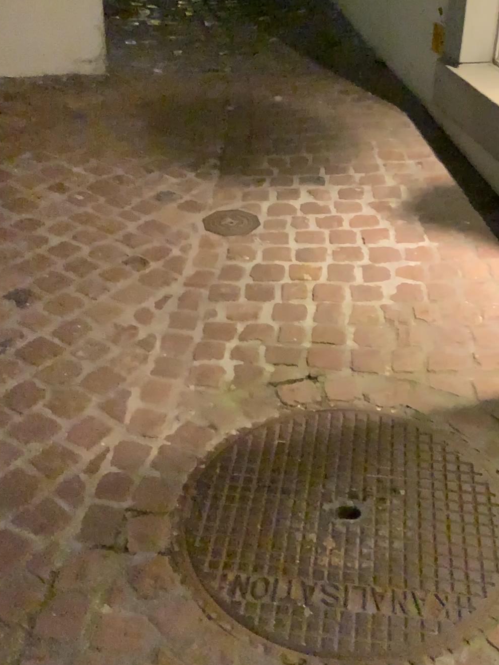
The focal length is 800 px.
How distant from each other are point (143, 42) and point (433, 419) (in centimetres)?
329

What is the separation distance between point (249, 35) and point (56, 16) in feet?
4.39

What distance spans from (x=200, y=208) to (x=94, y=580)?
157 cm

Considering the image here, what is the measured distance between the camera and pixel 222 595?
1.53 meters

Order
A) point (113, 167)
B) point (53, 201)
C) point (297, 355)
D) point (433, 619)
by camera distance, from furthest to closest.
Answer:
1. point (113, 167)
2. point (53, 201)
3. point (297, 355)
4. point (433, 619)

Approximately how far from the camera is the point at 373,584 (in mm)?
1533

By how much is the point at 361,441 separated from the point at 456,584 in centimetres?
44

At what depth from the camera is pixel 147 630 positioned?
1.46m

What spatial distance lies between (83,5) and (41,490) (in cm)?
271

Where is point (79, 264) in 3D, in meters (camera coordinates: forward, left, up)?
(2.49, 0.52, 0.21)

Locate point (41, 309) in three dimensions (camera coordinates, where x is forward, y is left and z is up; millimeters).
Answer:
(2285, 583, 62)

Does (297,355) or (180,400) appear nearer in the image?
(180,400)

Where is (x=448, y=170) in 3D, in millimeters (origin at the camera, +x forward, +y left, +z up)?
(3045, -762, 619)

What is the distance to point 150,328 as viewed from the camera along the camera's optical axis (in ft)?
7.34

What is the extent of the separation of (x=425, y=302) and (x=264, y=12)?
332 centimetres

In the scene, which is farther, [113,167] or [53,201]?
[113,167]

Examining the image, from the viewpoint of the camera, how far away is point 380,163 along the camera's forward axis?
3.12 metres

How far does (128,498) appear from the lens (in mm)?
1738

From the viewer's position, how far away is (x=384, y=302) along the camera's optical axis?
2.33m

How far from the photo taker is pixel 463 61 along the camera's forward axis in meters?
3.13

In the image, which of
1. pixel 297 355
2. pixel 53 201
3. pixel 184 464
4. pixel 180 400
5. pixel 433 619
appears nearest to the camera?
pixel 433 619

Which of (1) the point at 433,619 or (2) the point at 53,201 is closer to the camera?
(1) the point at 433,619

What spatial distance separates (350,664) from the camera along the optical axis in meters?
1.39
